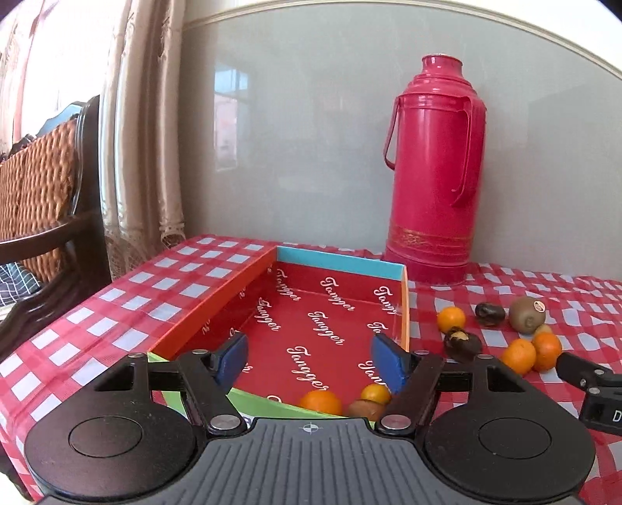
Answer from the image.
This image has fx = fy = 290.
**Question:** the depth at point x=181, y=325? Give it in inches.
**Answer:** 8.0 inches.

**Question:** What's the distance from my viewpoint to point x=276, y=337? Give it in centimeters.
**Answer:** 28.7 centimeters.

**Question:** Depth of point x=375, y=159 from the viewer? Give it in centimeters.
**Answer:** 51.7 centimeters.

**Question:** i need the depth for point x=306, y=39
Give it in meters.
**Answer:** 0.457 meters.

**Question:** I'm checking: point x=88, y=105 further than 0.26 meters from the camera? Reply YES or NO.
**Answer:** YES.

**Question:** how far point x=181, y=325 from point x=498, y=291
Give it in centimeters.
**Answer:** 42.9 centimeters.

